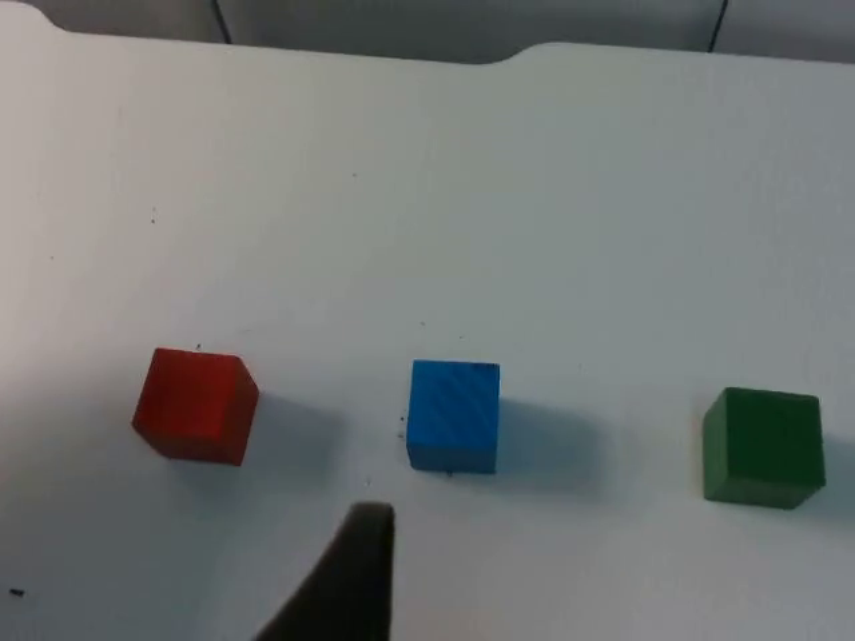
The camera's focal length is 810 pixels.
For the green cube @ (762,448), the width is sixty-five millimetres.
